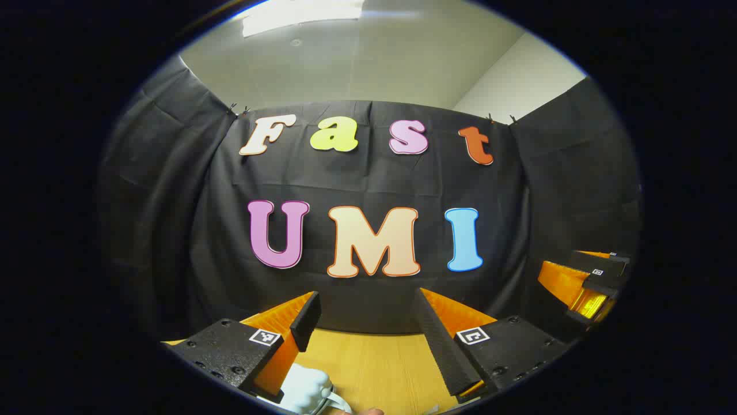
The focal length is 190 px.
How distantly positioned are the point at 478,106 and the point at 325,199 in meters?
2.012

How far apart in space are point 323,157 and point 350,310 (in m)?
0.707

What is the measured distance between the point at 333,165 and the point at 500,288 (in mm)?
932

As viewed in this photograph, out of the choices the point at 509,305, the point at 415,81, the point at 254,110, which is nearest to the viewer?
the point at 509,305

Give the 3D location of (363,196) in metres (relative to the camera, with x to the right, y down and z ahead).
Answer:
(-0.017, -0.060, 0.681)

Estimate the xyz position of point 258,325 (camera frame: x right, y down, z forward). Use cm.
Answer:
(-6.9, 8.2, 7.9)

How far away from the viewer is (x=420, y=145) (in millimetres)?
749

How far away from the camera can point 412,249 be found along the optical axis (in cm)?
63.3

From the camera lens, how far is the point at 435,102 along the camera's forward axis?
1919mm

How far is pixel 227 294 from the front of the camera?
2.012 feet

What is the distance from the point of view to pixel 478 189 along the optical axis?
704mm

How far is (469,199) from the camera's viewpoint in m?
0.690

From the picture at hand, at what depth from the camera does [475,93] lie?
1425 millimetres

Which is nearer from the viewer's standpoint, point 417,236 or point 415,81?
point 417,236

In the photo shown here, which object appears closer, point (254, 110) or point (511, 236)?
point (511, 236)

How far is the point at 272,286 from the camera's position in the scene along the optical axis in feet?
2.014

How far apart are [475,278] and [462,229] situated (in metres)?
0.244
